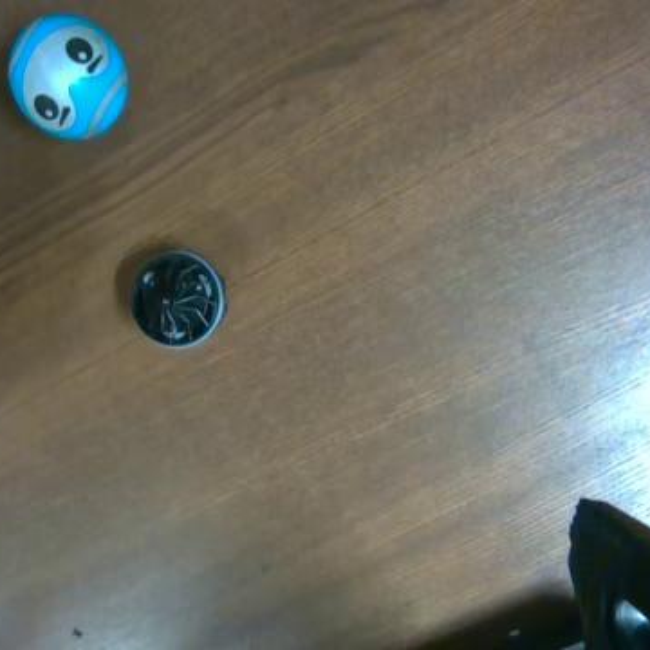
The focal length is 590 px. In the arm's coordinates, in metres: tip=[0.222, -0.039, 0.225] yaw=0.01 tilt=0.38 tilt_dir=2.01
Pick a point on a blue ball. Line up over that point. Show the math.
Blue ball: pixel (67, 62)
Where the gripper would land: (328, 352)
Gap right in the image ≈ -0.123 m
Gap up in the image ≈ 0.143 m
Image right, in the arm's axes = (cos(yaw), sin(yaw)) = (cos(0.01), sin(0.01)) = (1.000, 0.010)
Image up, in the arm's axes = (-sin(yaw), cos(yaw)) = (-0.010, 1.000)
Move = gap right · image right + gap up · image up = -0.123 · (1.000, 0.010) + 0.143 · (-0.010, 1.000) = (-0.124, 0.142) m
New position = tip + move = (0.222, -0.039) + (-0.124, 0.142) = (0.098, 0.103) m
Distance to move = √((-0.124)² + 0.142²) = 0.189 m
Lined up to begin with (within 0.02 m)? 0.189 ≥ 0.02, so no
